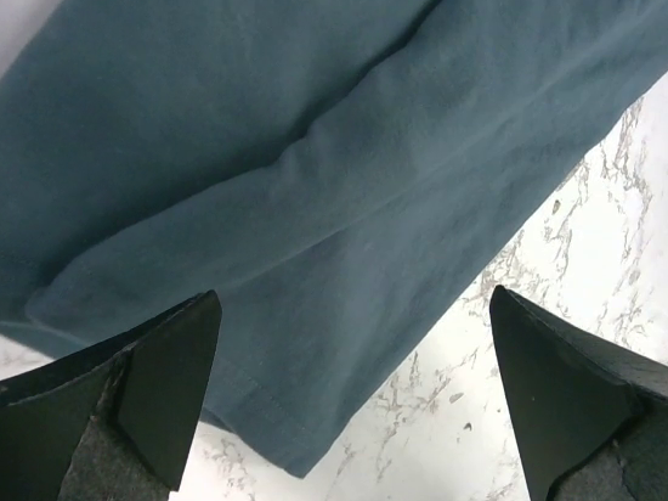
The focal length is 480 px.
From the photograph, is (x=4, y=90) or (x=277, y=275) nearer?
(x=4, y=90)

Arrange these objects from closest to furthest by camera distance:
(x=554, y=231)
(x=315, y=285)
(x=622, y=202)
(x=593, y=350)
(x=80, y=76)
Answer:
(x=593, y=350) < (x=80, y=76) < (x=315, y=285) < (x=554, y=231) < (x=622, y=202)

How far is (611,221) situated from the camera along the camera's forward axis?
11.46 inches

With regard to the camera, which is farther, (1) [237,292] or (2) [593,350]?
(1) [237,292]

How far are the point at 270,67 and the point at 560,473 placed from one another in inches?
5.56

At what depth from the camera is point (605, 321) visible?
340 millimetres

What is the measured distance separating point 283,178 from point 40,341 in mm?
98

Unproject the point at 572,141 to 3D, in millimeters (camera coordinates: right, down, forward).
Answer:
(125, -57, 242)

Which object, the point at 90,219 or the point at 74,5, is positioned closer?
the point at 74,5

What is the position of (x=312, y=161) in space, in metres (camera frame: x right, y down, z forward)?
(-0.008, -0.034, 0.179)

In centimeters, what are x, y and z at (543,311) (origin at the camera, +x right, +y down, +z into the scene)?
(5.3, 1.6, 11.8)

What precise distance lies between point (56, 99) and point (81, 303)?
0.065 m

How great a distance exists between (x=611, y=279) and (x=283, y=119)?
0.875 feet

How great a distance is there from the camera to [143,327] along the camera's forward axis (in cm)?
11.3

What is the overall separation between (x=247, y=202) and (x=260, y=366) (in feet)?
0.249

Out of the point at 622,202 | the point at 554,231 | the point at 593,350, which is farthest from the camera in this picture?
the point at 622,202

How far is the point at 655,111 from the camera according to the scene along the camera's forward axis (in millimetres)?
267

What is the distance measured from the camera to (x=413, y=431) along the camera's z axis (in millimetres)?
281

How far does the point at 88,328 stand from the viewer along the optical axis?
16.3 cm

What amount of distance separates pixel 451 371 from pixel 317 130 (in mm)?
169

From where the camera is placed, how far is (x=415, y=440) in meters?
0.286

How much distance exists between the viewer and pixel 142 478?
100 millimetres

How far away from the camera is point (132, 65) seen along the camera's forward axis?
0.140m
